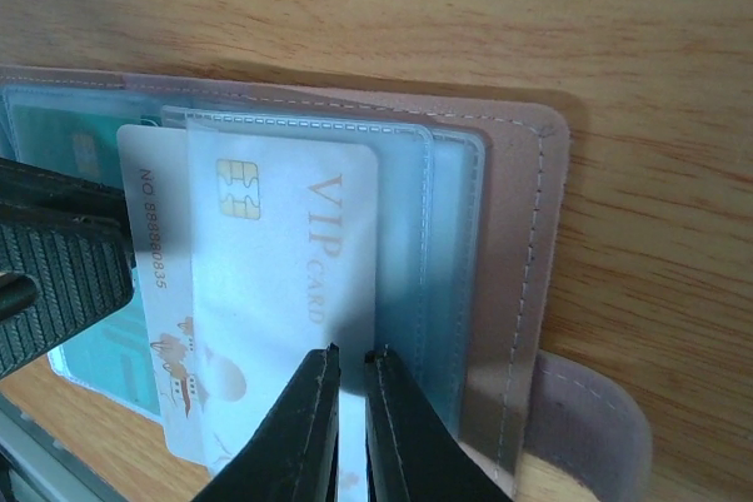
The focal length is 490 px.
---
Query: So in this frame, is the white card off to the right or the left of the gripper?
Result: left
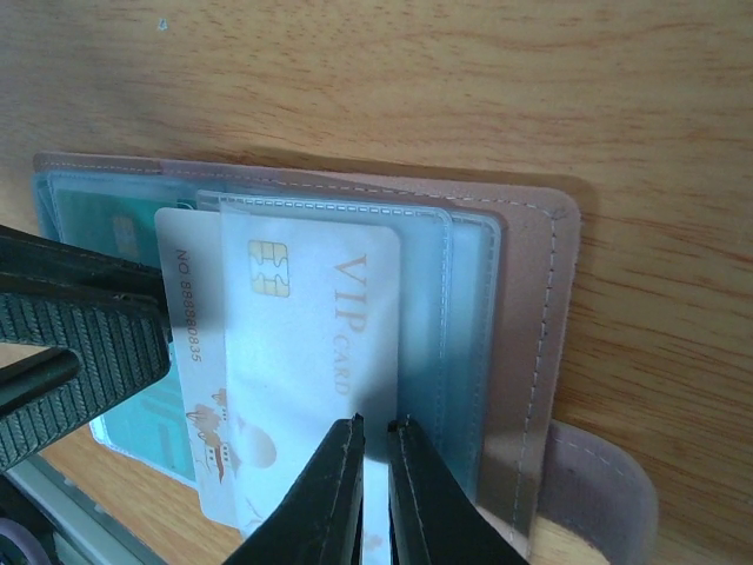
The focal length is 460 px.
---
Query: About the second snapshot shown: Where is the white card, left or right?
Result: left
